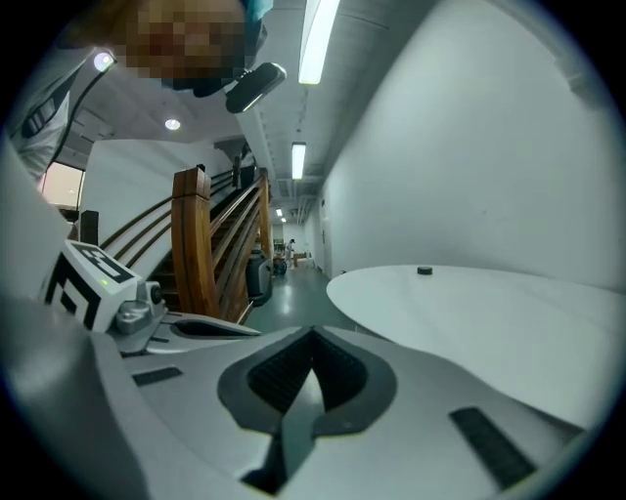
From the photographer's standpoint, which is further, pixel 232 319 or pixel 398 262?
pixel 232 319

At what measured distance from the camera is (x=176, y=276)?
58.3 cm

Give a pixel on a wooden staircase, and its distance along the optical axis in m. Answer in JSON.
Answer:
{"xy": [201, 244], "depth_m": 0.645}

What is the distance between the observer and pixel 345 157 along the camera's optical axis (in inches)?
65.38

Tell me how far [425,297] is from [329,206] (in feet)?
8.49

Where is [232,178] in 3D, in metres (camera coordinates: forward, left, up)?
(3.724, 2.384, 2.184)

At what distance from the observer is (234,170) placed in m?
3.69

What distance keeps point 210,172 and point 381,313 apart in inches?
156.72

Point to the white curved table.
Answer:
(489, 312)

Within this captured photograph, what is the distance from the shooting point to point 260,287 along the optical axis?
1891 millimetres

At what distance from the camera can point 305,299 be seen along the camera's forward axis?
2.11 metres

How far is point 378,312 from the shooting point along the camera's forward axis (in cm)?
22.2

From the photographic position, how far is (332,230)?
259.8cm

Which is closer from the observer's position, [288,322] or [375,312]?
[375,312]

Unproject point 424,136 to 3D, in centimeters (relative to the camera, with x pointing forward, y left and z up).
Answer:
(54.5, -58.1, 61.4)

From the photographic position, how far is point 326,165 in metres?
2.63

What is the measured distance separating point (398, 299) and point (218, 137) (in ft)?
18.88

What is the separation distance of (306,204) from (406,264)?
356.8 centimetres

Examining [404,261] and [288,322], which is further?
[288,322]
